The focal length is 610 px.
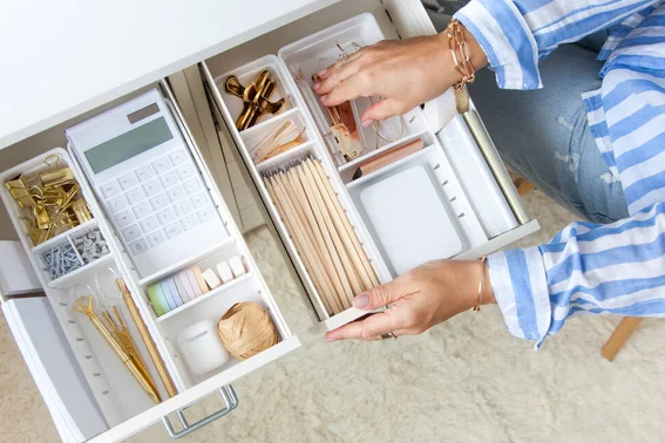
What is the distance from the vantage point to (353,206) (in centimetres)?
73

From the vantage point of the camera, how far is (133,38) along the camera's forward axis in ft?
1.99

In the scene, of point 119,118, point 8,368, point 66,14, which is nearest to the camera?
point 66,14

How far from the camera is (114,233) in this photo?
2.37 ft

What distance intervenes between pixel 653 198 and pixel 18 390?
118 centimetres

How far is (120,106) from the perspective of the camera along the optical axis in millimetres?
714

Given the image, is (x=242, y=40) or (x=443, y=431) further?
(x=443, y=431)

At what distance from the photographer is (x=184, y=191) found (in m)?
0.73

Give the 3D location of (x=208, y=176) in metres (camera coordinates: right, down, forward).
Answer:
(-0.14, -0.05, 0.70)

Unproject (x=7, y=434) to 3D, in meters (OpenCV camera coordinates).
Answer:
(-0.64, 0.42, 1.22)

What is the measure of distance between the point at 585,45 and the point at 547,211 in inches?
21.9

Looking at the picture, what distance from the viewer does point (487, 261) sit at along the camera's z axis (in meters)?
0.69

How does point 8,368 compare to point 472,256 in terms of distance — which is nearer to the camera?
point 472,256

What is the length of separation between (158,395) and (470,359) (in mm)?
768

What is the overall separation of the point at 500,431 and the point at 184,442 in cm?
66

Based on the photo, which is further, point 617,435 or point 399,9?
point 617,435

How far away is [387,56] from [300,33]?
0.20m

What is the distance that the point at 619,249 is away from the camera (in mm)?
646

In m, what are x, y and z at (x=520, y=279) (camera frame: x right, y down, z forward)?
(0.20, 0.06, 0.67)

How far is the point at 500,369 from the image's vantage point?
4.32ft

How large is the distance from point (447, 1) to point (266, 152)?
40 centimetres

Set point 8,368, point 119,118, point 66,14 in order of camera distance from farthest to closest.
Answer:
point 8,368, point 119,118, point 66,14

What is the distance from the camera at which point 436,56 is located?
69cm
